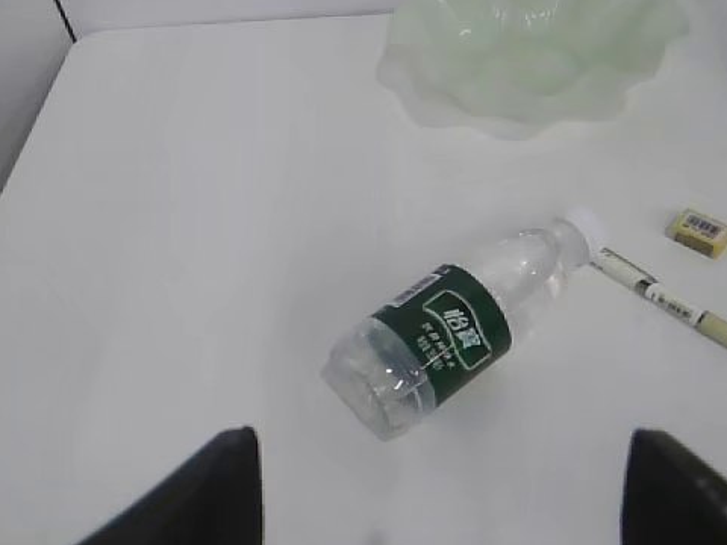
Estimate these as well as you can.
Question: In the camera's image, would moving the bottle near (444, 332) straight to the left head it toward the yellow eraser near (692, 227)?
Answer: No

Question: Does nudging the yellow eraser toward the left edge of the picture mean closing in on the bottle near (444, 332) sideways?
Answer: Yes

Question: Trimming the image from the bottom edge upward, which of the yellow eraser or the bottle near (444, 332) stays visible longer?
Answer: The yellow eraser

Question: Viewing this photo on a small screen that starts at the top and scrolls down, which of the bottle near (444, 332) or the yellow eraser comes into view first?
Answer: The yellow eraser

